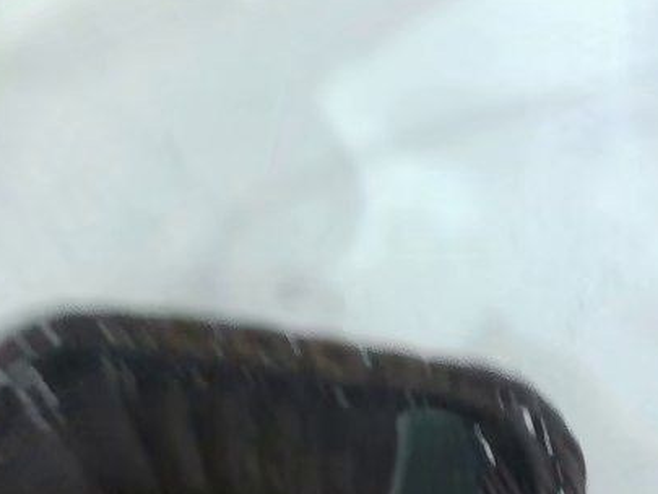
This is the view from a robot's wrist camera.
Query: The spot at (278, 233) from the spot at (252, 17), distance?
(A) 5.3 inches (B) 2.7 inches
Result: A
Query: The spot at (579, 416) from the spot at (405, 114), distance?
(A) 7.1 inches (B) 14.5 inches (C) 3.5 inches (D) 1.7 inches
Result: A
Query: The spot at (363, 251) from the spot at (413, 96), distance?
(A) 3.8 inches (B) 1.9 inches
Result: A
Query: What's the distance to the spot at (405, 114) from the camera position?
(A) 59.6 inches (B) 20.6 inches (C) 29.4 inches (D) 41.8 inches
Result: B
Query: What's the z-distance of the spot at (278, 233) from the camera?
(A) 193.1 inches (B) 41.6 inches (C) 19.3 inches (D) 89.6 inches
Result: C
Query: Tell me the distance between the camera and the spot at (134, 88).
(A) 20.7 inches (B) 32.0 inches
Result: A
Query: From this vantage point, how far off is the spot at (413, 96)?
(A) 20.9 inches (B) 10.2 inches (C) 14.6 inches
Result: A
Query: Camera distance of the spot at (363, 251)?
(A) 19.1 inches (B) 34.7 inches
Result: A
